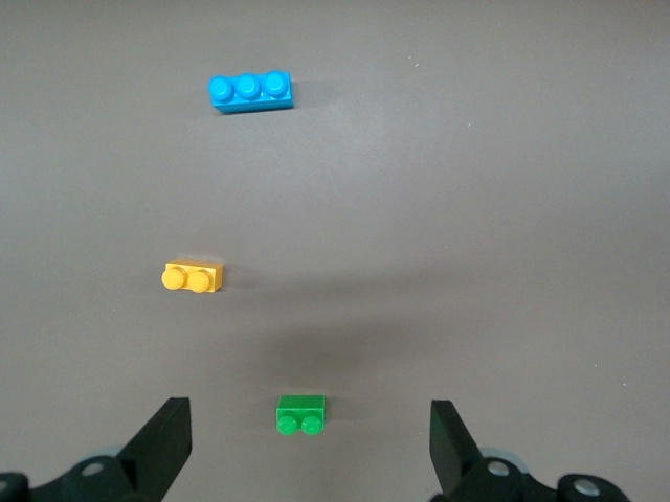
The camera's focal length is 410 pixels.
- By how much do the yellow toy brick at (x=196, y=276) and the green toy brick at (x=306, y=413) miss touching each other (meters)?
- 0.172 m.
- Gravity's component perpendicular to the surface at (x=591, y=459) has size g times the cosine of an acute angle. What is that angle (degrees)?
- 0 degrees.
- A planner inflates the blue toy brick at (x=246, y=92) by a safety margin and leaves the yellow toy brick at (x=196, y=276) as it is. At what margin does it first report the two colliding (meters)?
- 0.184 m.
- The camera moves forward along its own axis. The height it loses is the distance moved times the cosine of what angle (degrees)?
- 8 degrees.
